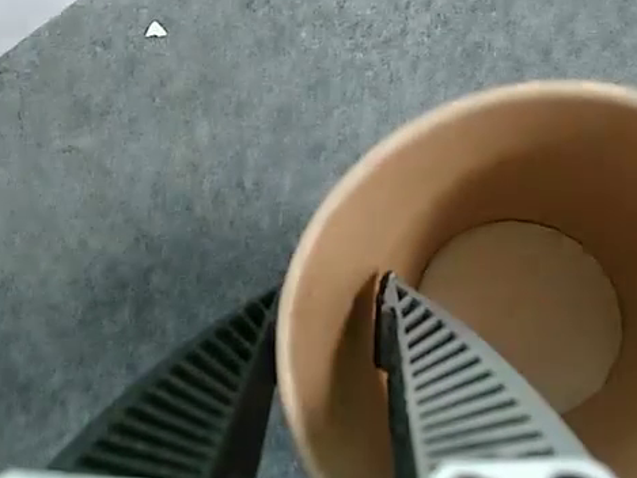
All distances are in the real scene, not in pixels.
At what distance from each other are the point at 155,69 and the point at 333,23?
99 millimetres

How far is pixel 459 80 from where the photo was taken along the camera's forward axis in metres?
0.291

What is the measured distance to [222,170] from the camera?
30.9 cm

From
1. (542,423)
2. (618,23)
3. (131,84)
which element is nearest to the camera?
(542,423)

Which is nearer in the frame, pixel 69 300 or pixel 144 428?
pixel 144 428

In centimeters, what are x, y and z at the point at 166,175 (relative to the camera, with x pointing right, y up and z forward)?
(-7.8, 3.3, 31.5)

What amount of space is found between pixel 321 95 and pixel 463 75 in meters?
0.070

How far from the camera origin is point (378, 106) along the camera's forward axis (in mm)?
298

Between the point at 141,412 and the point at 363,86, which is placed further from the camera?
the point at 363,86

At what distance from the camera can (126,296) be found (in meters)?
0.307

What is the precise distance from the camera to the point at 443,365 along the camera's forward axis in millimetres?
103

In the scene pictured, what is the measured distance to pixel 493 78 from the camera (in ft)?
0.944

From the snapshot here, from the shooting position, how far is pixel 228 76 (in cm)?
31.7

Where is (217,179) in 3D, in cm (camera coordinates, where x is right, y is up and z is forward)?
(-5.1, 3.0, 30.8)

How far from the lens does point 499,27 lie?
0.291 m

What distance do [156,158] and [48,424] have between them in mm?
140

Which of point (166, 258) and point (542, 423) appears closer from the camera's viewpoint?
point (542, 423)

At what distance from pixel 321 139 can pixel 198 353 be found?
0.671 feet

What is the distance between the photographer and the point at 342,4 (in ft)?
1.017

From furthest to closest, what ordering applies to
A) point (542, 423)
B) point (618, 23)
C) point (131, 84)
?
1. point (131, 84)
2. point (618, 23)
3. point (542, 423)

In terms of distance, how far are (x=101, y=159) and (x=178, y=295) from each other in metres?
0.087

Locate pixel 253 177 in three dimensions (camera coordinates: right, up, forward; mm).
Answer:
(-33, 31, 305)
